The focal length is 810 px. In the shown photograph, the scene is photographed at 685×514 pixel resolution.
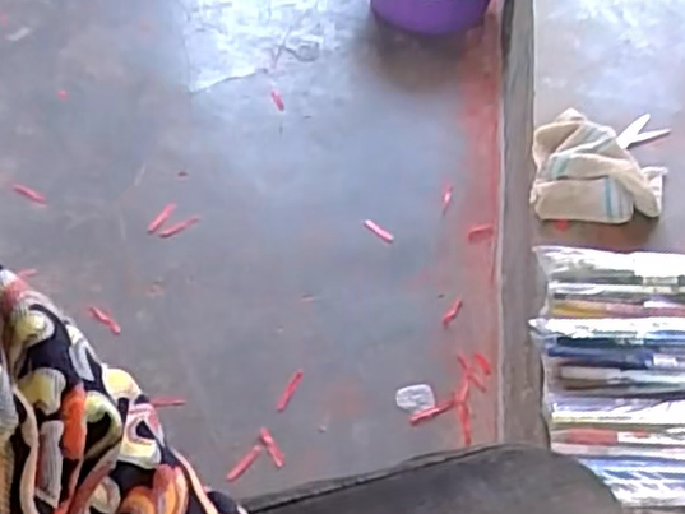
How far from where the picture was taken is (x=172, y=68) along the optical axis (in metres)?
1.358

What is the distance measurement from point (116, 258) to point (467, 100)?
0.645 metres

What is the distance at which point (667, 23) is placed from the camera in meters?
1.239

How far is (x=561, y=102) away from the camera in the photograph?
3.610 ft

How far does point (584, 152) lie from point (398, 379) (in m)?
0.347

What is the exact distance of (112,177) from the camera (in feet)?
3.922

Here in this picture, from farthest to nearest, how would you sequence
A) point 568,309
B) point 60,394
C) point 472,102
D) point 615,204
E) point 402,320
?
point 472,102, point 402,320, point 615,204, point 568,309, point 60,394

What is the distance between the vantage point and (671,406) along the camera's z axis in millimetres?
652

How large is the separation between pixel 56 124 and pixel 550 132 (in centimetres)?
77.0

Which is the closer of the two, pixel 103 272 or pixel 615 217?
pixel 615 217

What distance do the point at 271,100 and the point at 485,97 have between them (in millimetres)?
365

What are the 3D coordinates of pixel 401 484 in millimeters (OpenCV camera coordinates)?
(30, 116, 415)

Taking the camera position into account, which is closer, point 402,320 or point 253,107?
point 402,320

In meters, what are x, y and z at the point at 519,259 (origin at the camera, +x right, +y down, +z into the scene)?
(0.229, 0.003, 1.041)

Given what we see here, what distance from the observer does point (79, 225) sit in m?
1.126

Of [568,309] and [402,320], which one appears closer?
[568,309]

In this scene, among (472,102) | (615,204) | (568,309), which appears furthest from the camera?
(472,102)

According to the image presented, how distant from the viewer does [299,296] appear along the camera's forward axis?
106.0cm

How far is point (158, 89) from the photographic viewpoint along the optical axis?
1.321m

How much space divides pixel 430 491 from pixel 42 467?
0.206 metres

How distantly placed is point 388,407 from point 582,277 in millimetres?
300

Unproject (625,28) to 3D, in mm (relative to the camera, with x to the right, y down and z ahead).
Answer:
(428, -345, 1210)

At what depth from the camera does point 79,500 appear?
294 millimetres
